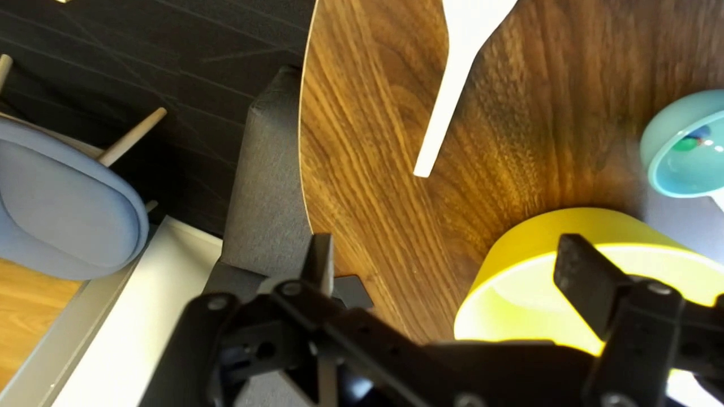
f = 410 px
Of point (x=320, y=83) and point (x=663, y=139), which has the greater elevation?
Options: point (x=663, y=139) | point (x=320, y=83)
point (x=663, y=139)
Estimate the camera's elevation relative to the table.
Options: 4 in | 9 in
9 in
